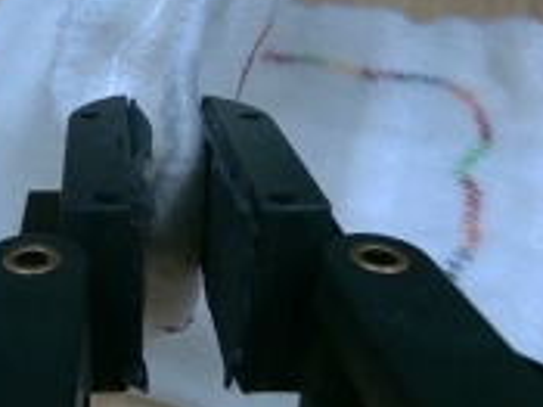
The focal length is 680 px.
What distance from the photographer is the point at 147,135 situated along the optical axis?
0.318 ft

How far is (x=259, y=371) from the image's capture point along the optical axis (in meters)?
0.086

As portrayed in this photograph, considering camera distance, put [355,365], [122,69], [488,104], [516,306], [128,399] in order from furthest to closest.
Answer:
[488,104]
[516,306]
[128,399]
[122,69]
[355,365]

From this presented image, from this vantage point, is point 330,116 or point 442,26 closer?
point 330,116

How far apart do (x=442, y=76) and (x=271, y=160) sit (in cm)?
14.5

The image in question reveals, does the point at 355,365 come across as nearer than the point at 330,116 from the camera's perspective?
Yes

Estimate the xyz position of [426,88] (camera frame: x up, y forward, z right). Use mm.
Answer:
(35, 218, 45)

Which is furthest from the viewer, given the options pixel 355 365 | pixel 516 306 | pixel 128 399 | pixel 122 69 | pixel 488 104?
pixel 488 104

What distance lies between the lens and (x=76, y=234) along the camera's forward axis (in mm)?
76

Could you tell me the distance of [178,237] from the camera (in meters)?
0.100

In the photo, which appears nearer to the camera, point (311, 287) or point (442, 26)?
point (311, 287)

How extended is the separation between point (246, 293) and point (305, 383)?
0.54 inches

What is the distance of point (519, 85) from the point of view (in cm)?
22.6

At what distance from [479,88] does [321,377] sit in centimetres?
16.1

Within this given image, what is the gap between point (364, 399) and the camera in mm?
69

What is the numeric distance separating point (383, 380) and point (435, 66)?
0.173 metres

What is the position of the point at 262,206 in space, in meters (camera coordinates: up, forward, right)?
(0.000, 0.079, -0.001)

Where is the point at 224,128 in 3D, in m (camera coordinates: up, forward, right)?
(0.011, 0.096, -0.007)

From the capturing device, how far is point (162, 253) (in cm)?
10.0

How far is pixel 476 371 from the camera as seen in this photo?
65mm

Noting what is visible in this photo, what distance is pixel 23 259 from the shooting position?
0.072m

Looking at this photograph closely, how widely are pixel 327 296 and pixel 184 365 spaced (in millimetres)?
88
